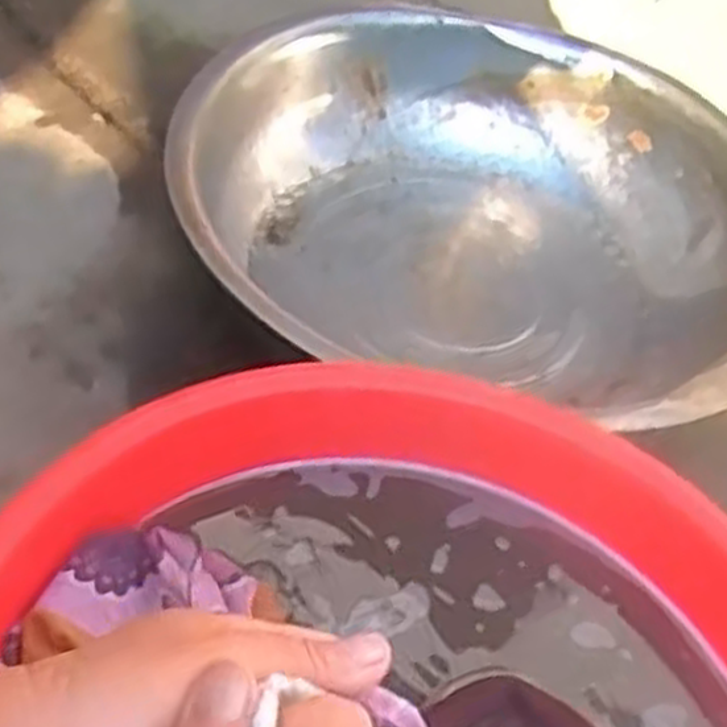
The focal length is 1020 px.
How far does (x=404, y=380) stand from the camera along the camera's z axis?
0.81 metres

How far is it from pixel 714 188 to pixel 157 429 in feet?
2.31

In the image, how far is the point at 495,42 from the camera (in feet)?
4.08

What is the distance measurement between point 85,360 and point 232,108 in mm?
349

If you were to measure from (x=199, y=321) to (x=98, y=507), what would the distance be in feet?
1.08

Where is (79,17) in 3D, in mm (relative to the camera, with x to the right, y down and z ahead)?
(-414, -505, 1451)

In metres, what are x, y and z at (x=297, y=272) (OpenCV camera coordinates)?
(-0.072, -0.099, 1.102)

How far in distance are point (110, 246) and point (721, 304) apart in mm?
663

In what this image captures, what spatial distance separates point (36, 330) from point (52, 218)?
7.96 inches

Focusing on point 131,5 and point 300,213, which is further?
point 131,5

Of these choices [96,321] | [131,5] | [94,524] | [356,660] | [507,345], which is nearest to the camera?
[356,660]

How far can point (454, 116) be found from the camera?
1277mm

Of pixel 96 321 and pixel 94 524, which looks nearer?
pixel 94 524

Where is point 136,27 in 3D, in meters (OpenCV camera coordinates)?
(-0.331, -0.491, 1.456)

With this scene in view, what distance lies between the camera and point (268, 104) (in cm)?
115.9

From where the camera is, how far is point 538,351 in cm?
112.7

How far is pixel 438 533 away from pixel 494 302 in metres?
0.42

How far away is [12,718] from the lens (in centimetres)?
28.0

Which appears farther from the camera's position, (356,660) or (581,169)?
(581,169)

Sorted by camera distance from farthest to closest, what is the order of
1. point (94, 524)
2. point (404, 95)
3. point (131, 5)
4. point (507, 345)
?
point (131, 5), point (404, 95), point (507, 345), point (94, 524)

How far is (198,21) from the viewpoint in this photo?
1.50 metres

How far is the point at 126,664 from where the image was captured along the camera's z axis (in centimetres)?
29.4

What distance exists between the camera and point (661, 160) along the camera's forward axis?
1188 millimetres
